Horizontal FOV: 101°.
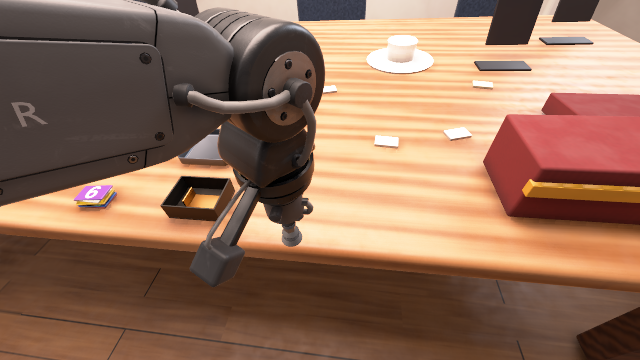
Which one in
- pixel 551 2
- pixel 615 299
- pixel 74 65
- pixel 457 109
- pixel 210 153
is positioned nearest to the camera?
pixel 74 65

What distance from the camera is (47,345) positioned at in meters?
1.04

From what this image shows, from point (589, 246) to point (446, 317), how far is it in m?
0.75

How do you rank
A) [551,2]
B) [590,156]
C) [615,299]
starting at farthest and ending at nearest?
[551,2] → [615,299] → [590,156]

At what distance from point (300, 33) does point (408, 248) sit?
386 mm

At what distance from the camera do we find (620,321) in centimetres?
80.8

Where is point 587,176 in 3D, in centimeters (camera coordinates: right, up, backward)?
(39.1, 0.5, -38.7)

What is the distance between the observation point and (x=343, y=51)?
1070mm

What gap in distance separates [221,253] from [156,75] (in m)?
0.11

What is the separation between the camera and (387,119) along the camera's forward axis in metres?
0.71

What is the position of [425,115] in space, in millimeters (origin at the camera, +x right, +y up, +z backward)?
(284, 174, -714)

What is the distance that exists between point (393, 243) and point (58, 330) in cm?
144.1

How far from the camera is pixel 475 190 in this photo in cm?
52.0

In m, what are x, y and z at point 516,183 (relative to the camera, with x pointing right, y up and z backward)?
(0.332, -0.006, -0.448)

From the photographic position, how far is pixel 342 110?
0.75 meters

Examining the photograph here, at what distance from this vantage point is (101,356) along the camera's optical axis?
1006 mm

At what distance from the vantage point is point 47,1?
0.264 ft

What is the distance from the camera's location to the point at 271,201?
0.22m

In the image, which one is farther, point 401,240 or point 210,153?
point 210,153

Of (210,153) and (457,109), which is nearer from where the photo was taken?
(210,153)

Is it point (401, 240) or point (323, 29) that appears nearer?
point (401, 240)

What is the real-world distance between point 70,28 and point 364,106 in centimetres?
72.8

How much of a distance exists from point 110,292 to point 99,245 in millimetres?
314
